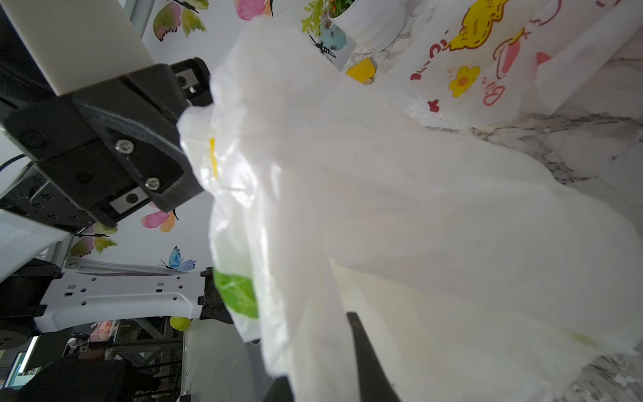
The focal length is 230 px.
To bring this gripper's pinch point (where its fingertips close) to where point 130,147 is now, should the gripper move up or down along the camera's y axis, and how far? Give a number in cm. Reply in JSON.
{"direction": "up", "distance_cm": 7.5}

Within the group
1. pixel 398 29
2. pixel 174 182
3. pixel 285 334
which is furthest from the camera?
pixel 398 29

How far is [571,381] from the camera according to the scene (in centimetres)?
17.6

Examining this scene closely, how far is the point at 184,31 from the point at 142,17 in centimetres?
8.0

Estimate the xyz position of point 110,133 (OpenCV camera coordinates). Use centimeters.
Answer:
(-10.2, -3.0, 10.8)

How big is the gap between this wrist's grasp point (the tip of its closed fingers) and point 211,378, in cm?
70.0

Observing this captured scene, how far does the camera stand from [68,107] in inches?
4.19

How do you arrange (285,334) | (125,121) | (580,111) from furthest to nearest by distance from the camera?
(580,111) → (125,121) → (285,334)

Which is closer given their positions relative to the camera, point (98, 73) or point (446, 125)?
point (98, 73)

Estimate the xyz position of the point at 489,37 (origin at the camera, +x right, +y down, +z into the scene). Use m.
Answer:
(0.178, -0.162, 0.241)

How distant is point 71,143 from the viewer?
4.32 inches

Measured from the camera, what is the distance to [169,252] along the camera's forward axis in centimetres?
67.4

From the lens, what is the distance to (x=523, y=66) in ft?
0.69

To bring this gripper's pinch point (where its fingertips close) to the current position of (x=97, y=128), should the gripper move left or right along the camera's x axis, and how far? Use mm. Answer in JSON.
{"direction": "left", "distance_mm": 108}

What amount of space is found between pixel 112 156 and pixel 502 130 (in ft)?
1.18

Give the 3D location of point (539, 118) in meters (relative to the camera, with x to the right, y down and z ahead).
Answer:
(0.234, -0.082, 0.243)

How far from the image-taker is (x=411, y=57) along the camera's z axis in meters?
0.33

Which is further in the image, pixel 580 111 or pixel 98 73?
pixel 580 111

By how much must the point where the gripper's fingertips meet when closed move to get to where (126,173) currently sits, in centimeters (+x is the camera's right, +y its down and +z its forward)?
(-11.3, -6.4, 3.3)

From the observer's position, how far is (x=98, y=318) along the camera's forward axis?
32.3cm

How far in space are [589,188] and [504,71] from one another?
0.412 feet

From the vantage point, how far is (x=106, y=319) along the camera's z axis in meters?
0.33

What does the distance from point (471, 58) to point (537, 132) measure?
0.10 m

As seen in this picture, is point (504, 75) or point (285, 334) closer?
point (285, 334)

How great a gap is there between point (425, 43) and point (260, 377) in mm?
626

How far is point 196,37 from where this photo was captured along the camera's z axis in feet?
1.58

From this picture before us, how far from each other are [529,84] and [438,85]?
9.1 centimetres
